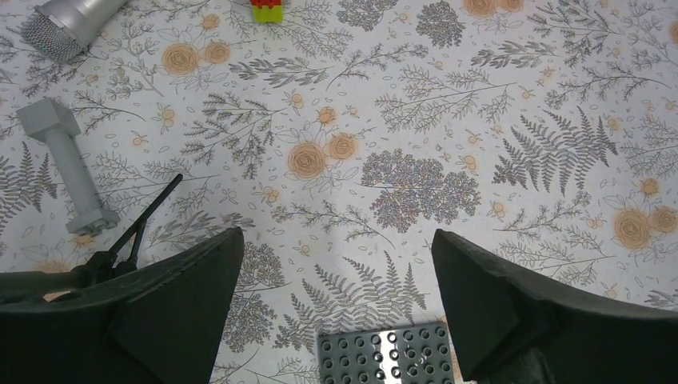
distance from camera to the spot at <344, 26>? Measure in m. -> Around 0.399 m.
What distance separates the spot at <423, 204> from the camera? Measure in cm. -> The camera is 36.8 cm from the spot at <423, 204>.
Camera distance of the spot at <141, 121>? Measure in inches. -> Around 14.3 in.
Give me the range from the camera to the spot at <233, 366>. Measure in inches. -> It's roughly 12.9 in from the lens.
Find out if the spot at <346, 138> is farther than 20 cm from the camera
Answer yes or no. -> yes
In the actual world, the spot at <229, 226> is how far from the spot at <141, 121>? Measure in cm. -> approx 14.8 cm
